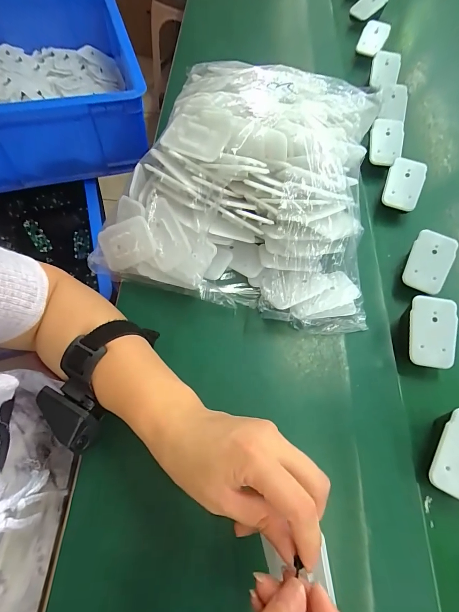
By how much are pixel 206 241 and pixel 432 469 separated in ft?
0.96

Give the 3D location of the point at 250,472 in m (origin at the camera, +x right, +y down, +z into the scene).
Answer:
(0.012, 0.097, 0.186)

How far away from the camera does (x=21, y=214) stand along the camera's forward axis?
61.3 centimetres

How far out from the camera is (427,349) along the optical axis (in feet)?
1.03

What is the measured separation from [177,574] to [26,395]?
25.9 centimetres

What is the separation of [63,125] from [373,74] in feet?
1.57

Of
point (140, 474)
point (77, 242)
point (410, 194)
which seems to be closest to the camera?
point (140, 474)

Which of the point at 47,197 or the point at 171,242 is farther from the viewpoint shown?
the point at 47,197

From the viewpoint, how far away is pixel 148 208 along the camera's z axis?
334mm

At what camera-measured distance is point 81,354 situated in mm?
260

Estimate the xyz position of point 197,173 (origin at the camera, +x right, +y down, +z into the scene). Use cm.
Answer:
(-3.4, -13.9, 33.3)

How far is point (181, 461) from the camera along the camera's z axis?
0.21 meters

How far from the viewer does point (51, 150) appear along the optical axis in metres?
0.50

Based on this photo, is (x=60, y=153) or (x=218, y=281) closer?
(x=218, y=281)

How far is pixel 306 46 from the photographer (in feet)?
2.50

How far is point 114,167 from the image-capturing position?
0.56 m

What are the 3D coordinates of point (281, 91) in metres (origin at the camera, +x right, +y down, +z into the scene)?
(0.055, -0.229, 0.341)

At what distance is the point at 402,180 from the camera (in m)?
0.40

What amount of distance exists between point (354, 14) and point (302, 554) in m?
0.81

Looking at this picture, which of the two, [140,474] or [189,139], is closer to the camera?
[140,474]

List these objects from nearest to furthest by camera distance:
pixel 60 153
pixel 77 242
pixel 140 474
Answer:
pixel 140 474 → pixel 60 153 → pixel 77 242

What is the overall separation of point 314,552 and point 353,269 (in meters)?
0.24

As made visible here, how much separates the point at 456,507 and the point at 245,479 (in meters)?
0.71
